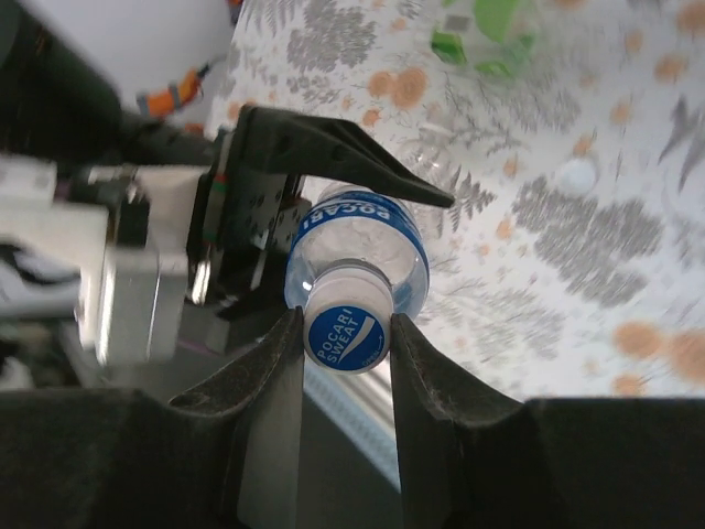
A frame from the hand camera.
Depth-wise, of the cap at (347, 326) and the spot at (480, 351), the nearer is the cap at (347, 326).
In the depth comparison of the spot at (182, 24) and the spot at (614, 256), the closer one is the spot at (614, 256).
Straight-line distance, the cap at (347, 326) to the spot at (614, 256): 314 millimeters.
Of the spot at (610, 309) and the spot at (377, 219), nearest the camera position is the spot at (377, 219).
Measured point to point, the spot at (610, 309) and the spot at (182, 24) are 726 millimeters apart.
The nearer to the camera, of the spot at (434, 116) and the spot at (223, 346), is the spot at (223, 346).
